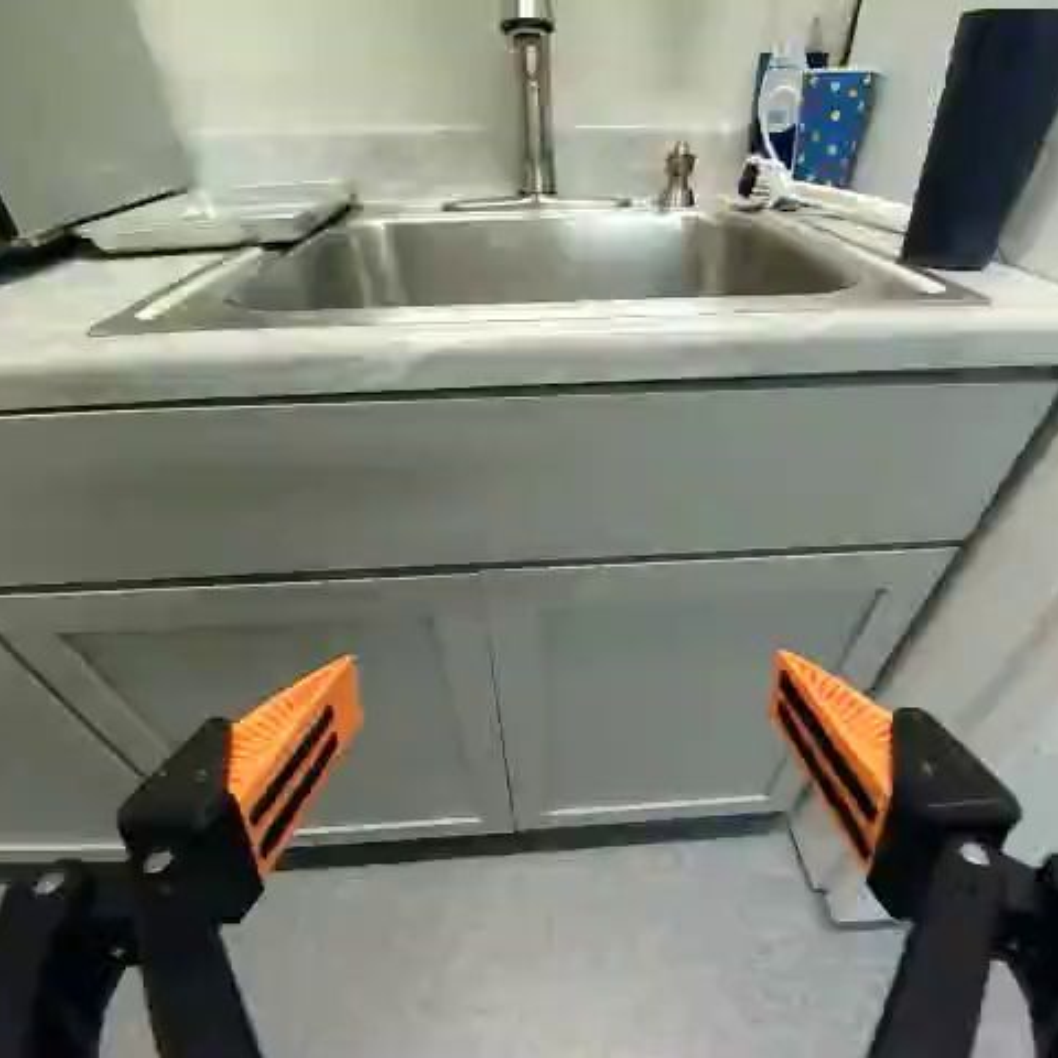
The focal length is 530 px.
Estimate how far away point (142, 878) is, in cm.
9.9
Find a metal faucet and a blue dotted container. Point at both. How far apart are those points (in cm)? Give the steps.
Metal faucet: at (534, 109), depth ≈ 65.2 cm
Blue dotted container: at (834, 128), depth ≈ 63.0 cm
Difference across the image ≈ 36.7 cm
Depth difference = 65.2 − 63.0 = 2.2 cm
Straight-line distance = √(difference across the image² + depth difference²) = √(36.7² + 2.2²) = 36.8 cm
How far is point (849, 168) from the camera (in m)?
0.666
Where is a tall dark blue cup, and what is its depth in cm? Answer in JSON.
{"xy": [995, 137], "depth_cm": 37.7}
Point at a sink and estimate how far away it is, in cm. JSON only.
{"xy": [541, 263], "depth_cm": 72.5}
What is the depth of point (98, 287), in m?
0.437
